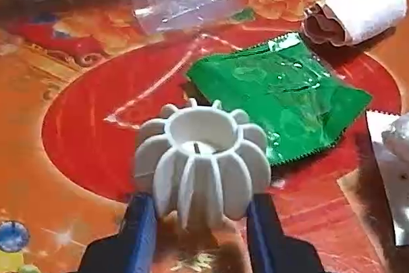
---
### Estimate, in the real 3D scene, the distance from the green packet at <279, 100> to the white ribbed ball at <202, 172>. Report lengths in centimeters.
6.9 cm

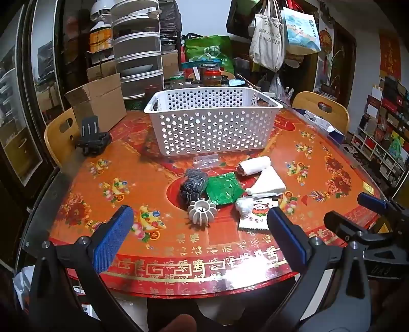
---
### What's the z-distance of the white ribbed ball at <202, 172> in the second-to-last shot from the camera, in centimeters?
11.6 cm

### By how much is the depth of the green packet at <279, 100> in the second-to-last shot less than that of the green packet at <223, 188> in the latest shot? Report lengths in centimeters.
10.4 cm

